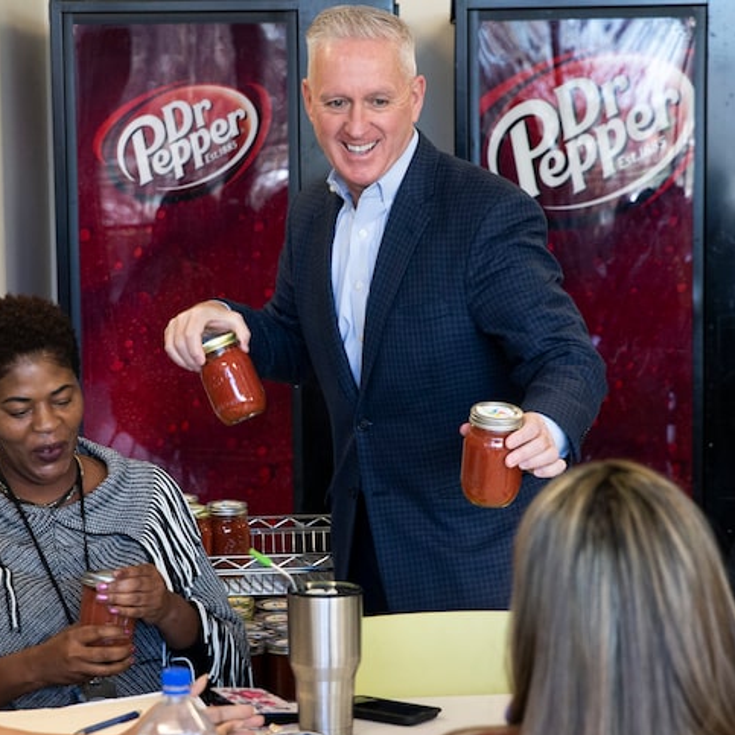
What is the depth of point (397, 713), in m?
1.777
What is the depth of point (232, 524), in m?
3.021
